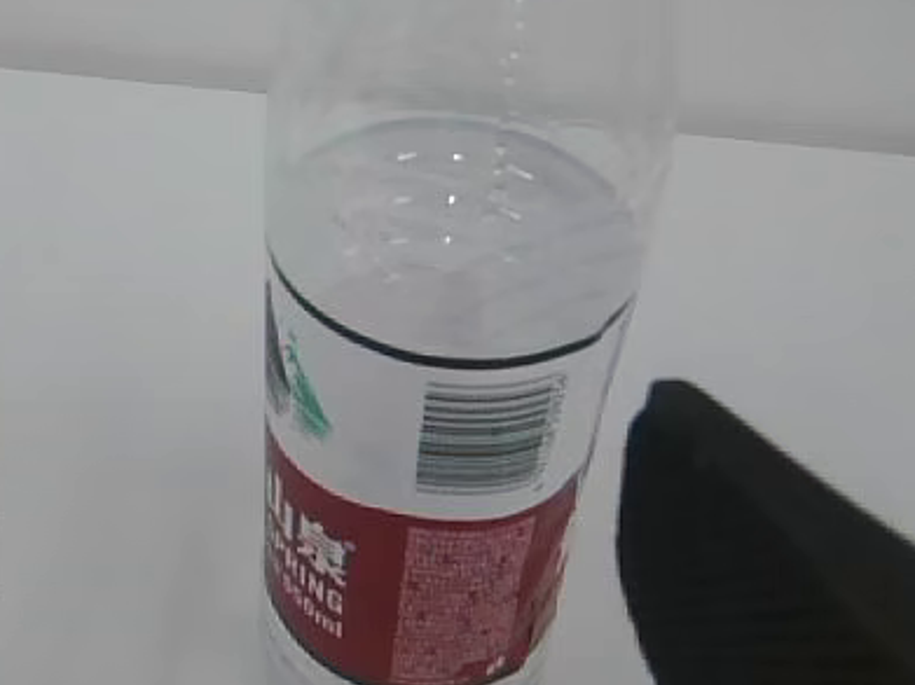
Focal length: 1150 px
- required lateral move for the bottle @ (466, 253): right
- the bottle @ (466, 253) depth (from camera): 16.5 cm
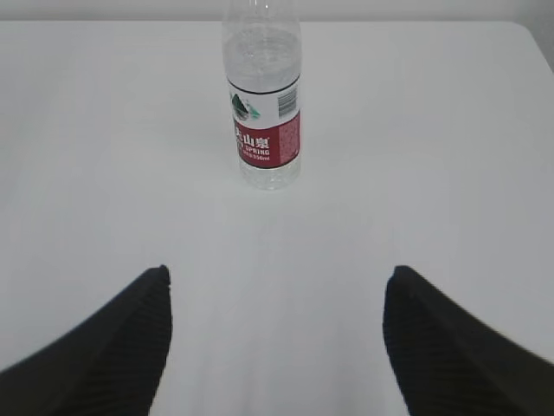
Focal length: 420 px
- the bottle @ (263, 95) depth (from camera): 33.8 cm
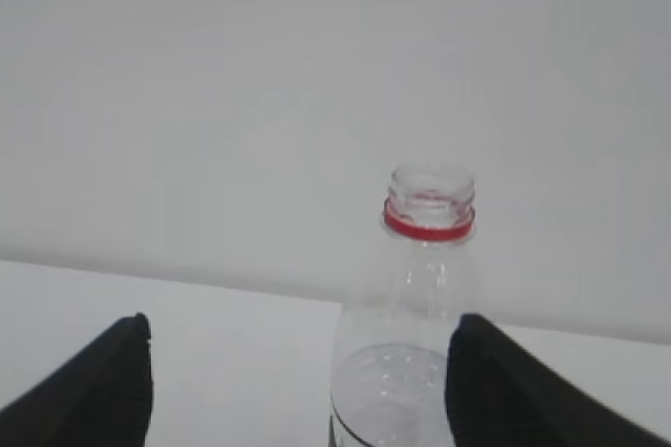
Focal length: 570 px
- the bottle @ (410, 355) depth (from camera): 21.0 cm
